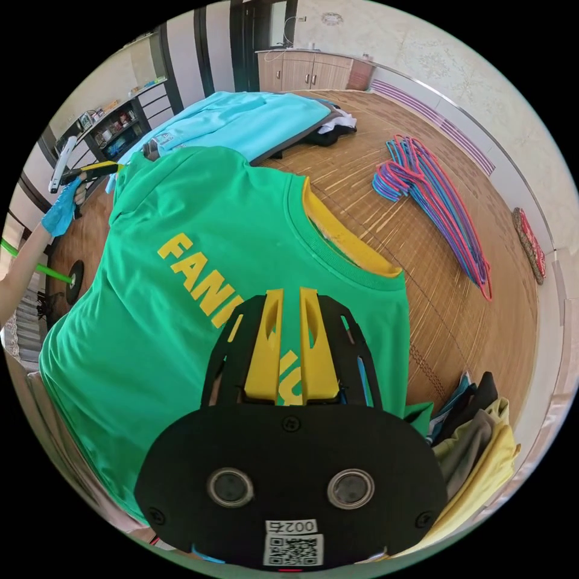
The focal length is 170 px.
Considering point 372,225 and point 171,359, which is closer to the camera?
point 171,359

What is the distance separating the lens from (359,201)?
29.5 cm

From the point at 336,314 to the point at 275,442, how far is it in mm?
71

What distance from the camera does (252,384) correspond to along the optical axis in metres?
0.061

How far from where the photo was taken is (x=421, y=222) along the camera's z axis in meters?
0.304

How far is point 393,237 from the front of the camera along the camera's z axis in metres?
0.280

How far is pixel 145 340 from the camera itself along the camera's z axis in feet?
0.624

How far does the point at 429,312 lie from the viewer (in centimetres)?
25.1

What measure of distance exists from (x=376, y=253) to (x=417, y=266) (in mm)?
111

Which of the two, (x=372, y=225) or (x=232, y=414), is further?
(x=372, y=225)

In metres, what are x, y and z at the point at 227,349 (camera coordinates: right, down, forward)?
(-0.031, 0.027, 0.074)

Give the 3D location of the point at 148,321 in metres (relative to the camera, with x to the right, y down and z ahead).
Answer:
(-0.217, 0.045, 0.197)

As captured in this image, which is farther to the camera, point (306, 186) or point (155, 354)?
point (306, 186)

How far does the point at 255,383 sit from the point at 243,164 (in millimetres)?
333

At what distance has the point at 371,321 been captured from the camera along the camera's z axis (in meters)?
0.208

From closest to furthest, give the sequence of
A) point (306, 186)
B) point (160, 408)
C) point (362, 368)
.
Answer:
point (362, 368), point (160, 408), point (306, 186)

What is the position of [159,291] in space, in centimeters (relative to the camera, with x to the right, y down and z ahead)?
(-19.9, 0.0, 20.8)

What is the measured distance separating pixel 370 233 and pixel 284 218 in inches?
6.11

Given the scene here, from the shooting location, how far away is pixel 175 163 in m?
0.186

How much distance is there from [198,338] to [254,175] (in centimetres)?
27.6

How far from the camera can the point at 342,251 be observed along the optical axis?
25.0 centimetres

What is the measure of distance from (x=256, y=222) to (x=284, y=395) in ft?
0.816

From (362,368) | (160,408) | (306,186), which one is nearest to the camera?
(362,368)
